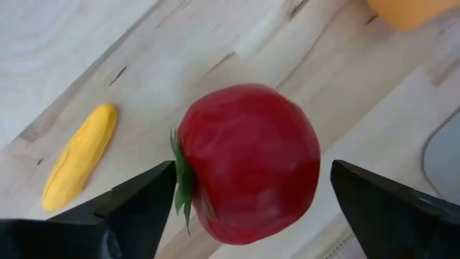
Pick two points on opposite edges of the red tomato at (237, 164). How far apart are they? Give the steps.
True size ~ 5.7 cm
Endpoints: (176, 167), (320, 160)
Size in the image = sqrt((320 - 176)**2 + (167 - 160)**2) = 144 px
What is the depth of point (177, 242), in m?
0.148
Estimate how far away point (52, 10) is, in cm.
11.3
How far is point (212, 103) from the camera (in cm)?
9.0
